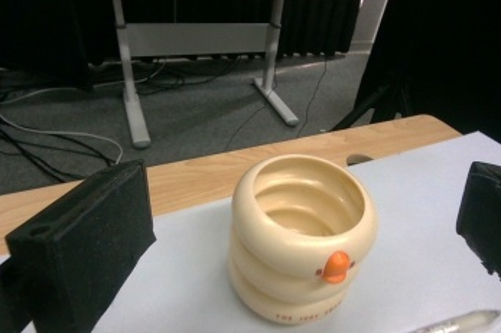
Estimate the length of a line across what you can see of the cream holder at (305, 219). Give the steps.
Actual size ≈ 12.6 cm
Edge pixels: (255, 312), (330, 163)
Size in the image = √((330 - 255)² + (312 - 163)²) = 167 px
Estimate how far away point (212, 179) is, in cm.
38.3
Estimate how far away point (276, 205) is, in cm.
26.5
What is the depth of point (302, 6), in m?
2.226
